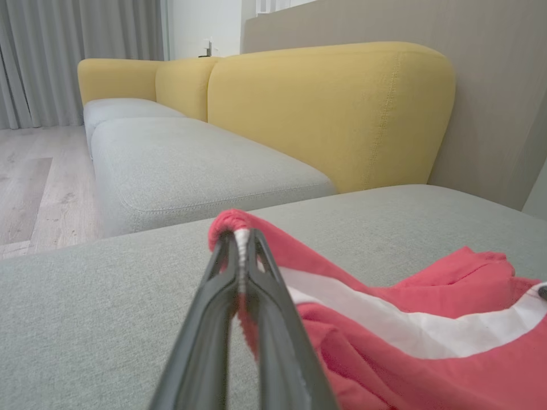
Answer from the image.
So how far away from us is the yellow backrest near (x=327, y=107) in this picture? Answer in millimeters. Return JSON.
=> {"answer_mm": 833}
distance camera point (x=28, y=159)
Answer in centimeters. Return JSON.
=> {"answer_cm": 173.8}
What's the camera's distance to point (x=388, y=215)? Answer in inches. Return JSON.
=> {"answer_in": 18.2}
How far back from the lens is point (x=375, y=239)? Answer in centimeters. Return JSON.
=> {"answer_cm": 38.0}
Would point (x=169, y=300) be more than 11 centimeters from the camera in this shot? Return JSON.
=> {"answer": true}
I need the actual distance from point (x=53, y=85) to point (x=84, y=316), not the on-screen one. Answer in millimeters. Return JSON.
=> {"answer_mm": 3523}
